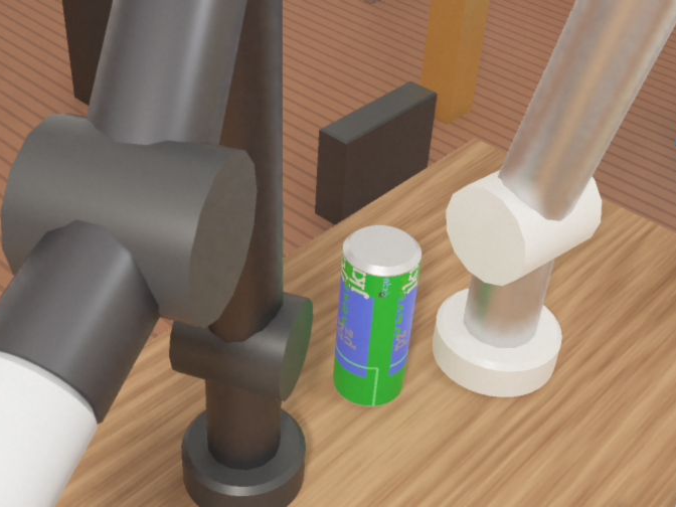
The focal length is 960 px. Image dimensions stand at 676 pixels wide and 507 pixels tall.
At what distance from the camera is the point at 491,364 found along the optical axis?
0.71 metres

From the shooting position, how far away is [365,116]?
1934mm

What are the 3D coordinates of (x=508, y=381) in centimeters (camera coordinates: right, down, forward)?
(12.5, 9.4, 71.5)

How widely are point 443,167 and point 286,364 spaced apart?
46.5 centimetres

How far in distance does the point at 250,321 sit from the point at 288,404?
191 millimetres

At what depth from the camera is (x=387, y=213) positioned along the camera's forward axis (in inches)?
35.63

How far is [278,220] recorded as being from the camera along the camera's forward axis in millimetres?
504

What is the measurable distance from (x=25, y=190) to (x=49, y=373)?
6.5 cm

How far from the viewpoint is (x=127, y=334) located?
0.998 ft

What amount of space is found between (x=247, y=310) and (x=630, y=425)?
1.105 ft

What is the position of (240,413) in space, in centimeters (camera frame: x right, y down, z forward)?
(-5.9, 9.8, 58.6)

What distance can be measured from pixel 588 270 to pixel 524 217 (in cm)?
24.8

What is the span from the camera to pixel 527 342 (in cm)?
72.6

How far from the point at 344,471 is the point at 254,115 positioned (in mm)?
311

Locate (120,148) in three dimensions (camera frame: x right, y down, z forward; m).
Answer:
(-0.072, -0.035, 0.318)

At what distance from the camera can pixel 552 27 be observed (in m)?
2.79

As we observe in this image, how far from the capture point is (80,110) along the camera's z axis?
2300 mm

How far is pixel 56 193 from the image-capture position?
12.27 inches
